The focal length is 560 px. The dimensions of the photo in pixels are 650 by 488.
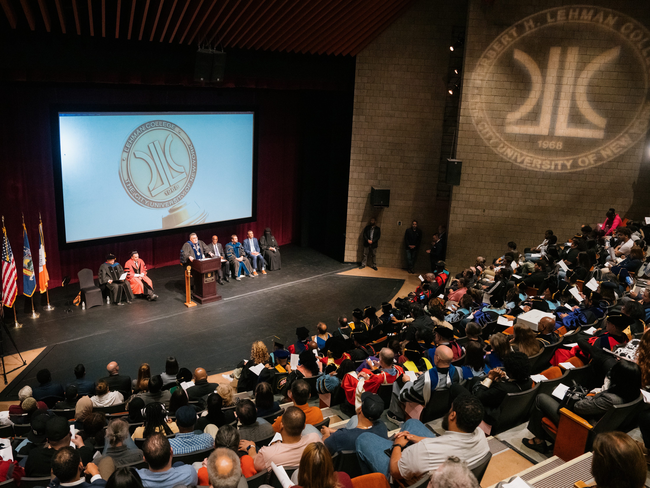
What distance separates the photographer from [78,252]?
35.5ft

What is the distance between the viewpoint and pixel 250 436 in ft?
13.3

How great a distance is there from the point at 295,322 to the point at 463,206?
15.5 feet

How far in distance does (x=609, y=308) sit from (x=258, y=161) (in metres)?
8.83

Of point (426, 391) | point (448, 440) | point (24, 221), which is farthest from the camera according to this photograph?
point (24, 221)

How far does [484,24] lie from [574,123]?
8.81 feet

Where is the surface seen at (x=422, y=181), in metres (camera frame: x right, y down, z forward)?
(2.22, -1.41, 12.74)

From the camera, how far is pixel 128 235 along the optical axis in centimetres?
1117

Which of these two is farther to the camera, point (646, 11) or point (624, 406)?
point (646, 11)

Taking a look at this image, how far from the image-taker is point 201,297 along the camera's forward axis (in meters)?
10.5

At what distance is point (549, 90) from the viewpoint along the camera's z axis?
1120cm

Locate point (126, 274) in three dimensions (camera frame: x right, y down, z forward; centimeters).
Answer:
(-368, 56, 1042)

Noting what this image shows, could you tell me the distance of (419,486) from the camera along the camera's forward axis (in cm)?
297

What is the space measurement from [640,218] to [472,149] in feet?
12.1

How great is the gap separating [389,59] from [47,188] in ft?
24.1

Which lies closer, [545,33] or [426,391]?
[426,391]

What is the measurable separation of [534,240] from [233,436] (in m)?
9.83

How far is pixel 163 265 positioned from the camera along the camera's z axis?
12360 mm

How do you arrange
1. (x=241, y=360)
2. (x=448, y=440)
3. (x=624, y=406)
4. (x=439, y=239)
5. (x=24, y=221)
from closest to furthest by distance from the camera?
(x=448, y=440), (x=624, y=406), (x=241, y=360), (x=24, y=221), (x=439, y=239)

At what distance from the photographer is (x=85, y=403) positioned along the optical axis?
523 cm

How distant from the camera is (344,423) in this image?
4.44 m

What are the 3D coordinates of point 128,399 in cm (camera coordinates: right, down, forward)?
(-204, 162, 586)
